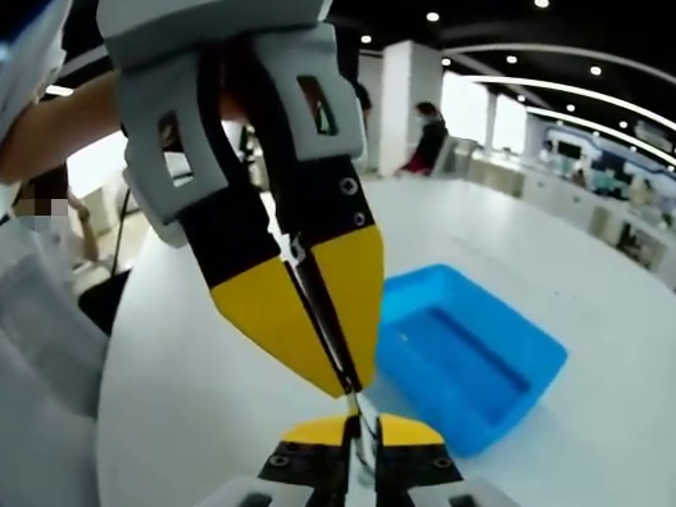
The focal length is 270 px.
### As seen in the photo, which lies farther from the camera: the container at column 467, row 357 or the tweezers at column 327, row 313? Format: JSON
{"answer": "container"}

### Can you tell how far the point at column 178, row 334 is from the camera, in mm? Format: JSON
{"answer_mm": 270}

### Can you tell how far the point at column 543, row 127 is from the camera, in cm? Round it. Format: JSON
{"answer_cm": 332}

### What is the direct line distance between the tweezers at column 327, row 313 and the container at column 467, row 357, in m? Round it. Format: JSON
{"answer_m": 0.22}

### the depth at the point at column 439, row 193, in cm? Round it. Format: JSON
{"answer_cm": 84}

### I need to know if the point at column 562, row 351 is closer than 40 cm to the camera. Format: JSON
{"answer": true}

